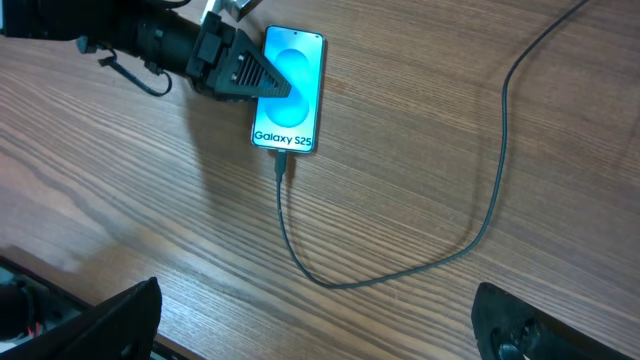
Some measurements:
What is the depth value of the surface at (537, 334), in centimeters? It's about 6.8 cm away.
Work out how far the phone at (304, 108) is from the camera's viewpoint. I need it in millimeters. About 369 mm.
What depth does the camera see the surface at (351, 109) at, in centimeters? I'd estimate 37.3 cm.
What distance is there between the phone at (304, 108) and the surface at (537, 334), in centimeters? Around 32.7 cm.
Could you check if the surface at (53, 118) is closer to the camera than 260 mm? no
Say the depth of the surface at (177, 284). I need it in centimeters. It's 37.8 cm away.
